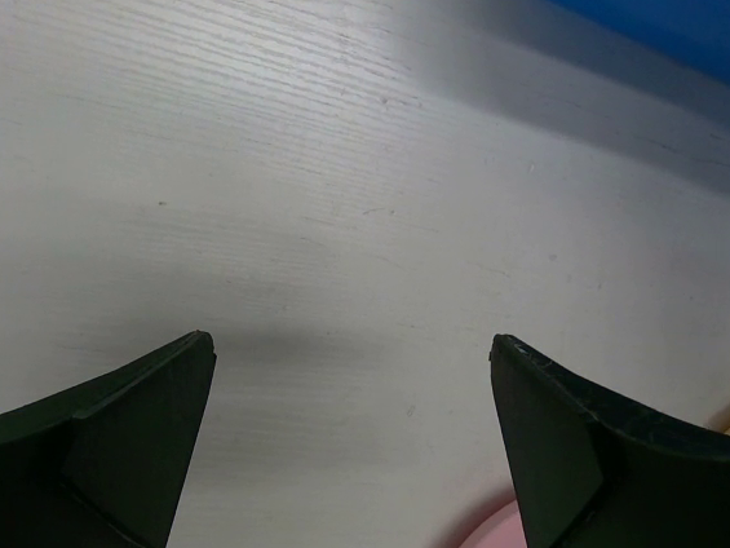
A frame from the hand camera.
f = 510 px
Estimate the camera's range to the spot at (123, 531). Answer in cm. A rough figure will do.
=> Approx. 10 centimeters.
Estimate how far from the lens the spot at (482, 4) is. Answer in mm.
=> Approx. 255 millimeters.
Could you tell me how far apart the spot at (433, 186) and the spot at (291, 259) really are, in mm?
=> Approx. 83 millimeters.
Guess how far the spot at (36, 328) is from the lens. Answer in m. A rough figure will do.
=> Approx. 0.23 meters.
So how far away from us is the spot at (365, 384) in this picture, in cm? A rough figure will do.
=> Approx. 28 centimeters.
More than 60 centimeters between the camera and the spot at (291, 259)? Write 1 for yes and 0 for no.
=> 0
